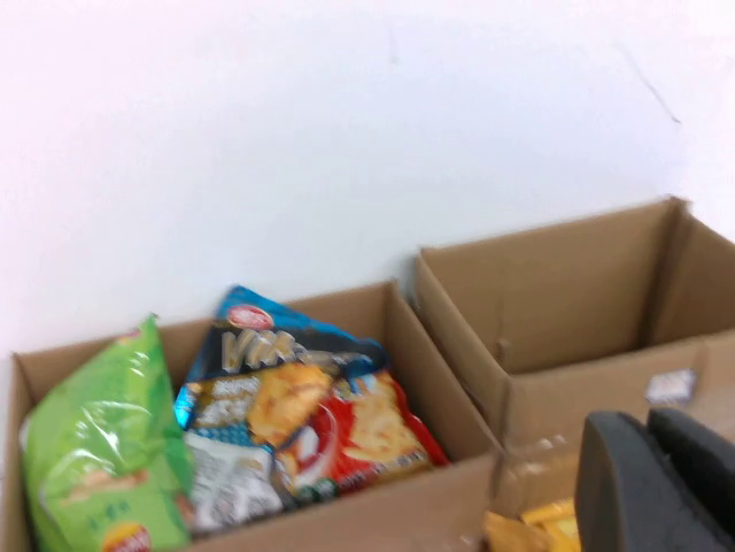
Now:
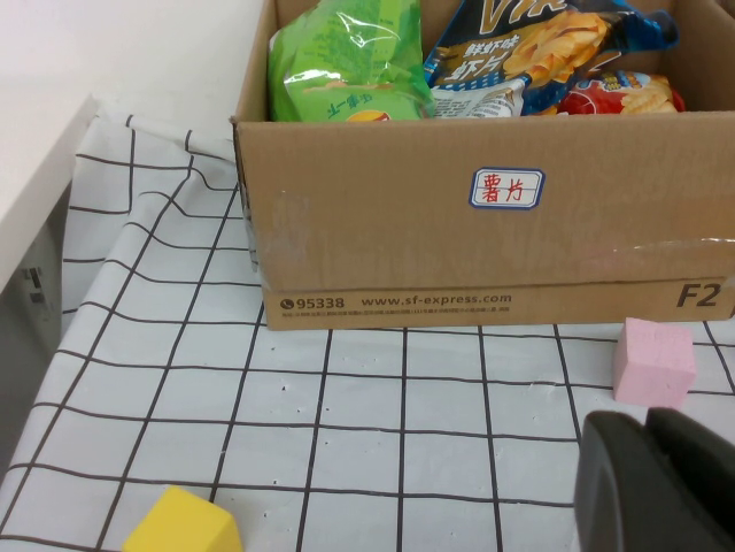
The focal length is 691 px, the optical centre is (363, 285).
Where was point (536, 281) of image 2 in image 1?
out of view
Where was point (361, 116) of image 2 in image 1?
[120, 530]
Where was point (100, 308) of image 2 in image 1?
out of view
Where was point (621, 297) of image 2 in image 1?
out of view
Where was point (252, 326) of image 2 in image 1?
out of view
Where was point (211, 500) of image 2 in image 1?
out of view
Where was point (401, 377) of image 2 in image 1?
out of view
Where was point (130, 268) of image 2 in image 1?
out of view
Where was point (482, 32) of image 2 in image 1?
[225, 368]
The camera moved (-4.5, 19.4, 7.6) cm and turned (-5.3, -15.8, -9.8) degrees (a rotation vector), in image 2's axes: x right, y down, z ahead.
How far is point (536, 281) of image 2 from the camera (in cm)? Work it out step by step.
In image 1: out of view, so can't triangulate
Depth by eye ≈ 41.5 cm
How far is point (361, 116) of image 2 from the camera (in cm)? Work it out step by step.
In image 1: (120, 530)
Lens distortion: small
Corrected for the turn = (120, 530) rotated by (5.3, 15.8, 9.8) degrees = (293, 422)
Disparity in y = 422 - 116 = 306 px
Pixels from centre = 422 - 285 = 137 px
Depth = (focal length · move down - pixels from centre · move ahead) / disparity = (691 · 19.4 - 137 · 7.6) / 306 = (13405.4 - 1041.2) / 306 = 12364.2 / 306 = 40.4 cm
